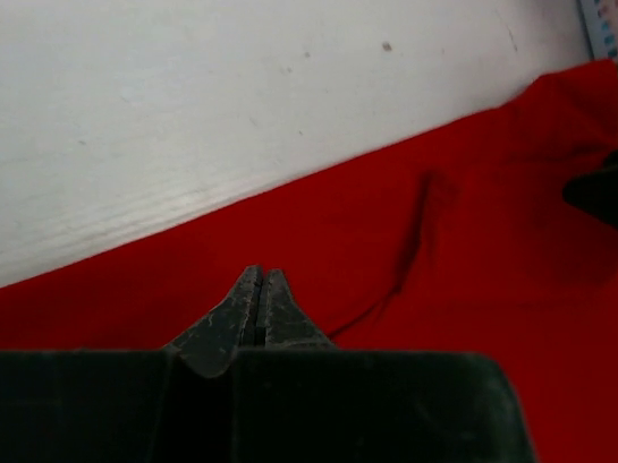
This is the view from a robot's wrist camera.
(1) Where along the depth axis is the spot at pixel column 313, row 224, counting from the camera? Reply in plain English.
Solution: About 8.9 inches.
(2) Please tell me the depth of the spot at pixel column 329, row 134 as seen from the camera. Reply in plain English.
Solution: The spot at pixel column 329, row 134 sits about 9.5 inches away.
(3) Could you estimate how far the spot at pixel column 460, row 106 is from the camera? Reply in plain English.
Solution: 11.4 inches from the camera.
